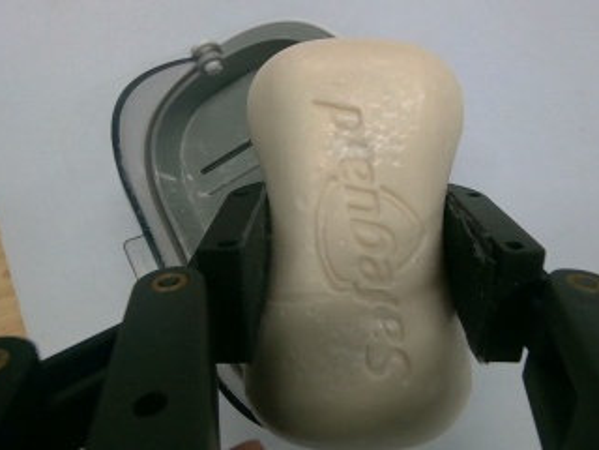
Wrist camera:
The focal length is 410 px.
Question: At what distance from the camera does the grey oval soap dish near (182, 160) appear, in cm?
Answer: 15.5

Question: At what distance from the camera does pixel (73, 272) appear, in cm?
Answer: 17.5

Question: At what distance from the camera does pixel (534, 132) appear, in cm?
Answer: 17.5

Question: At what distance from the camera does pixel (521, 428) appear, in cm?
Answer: 16.1

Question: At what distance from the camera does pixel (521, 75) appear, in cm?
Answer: 17.9

